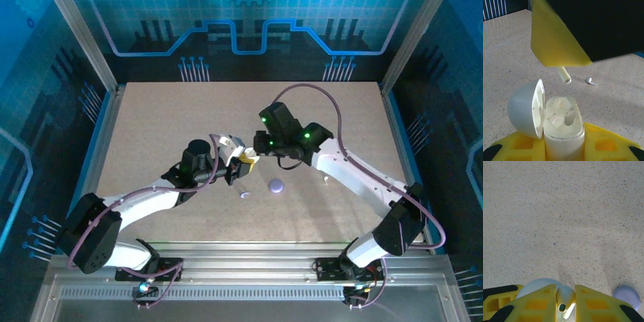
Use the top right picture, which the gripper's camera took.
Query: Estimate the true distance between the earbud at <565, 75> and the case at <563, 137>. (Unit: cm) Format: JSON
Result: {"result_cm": 4.2}
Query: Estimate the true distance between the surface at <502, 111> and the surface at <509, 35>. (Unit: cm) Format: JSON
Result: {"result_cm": 32.7}
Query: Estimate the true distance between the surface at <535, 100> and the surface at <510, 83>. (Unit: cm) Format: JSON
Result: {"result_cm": 30.2}
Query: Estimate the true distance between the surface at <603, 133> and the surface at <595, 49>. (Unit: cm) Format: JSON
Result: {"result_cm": 4.4}
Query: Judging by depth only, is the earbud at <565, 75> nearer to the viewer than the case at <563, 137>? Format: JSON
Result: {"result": false}
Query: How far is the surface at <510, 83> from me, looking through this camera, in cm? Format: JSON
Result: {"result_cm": 34.7}
